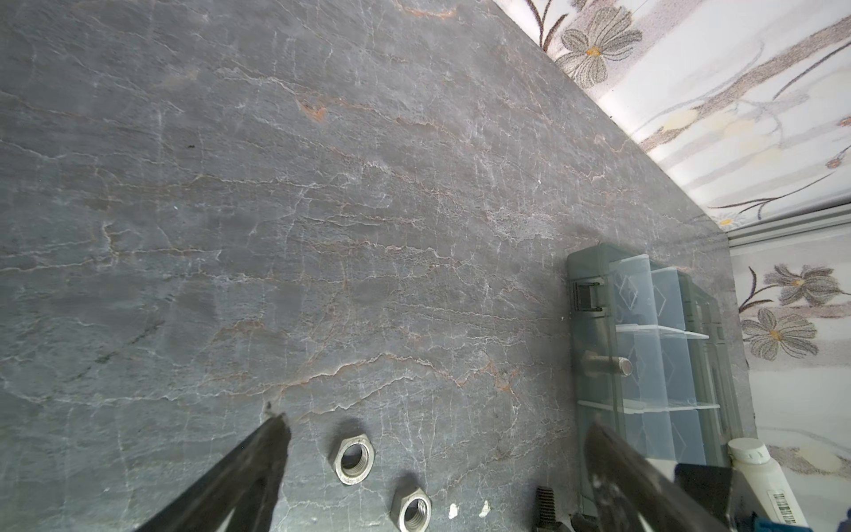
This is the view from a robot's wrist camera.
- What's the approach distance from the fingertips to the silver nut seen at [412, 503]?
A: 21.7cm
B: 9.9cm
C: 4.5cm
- C
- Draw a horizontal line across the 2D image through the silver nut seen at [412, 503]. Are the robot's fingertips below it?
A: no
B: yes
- A
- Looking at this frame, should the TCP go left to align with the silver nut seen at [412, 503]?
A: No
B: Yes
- B
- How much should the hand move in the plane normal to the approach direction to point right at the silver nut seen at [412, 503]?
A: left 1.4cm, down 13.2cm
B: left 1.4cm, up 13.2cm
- A
